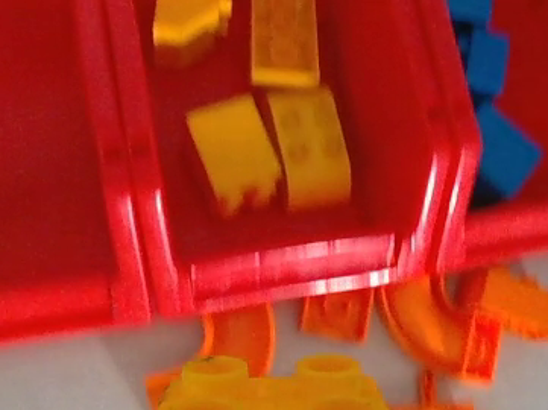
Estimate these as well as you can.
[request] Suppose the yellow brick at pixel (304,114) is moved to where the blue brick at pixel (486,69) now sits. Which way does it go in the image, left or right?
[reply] right
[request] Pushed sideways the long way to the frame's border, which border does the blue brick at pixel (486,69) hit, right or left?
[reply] left
